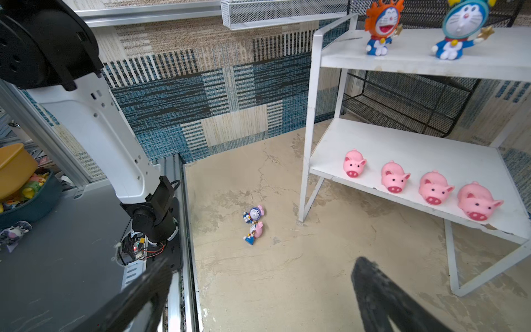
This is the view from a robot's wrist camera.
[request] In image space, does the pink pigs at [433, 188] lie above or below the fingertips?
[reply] above
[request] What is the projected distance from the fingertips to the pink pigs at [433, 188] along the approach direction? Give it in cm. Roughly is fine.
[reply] 15
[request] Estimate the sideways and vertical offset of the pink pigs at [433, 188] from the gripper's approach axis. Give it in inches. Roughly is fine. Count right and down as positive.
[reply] [+9, +2]
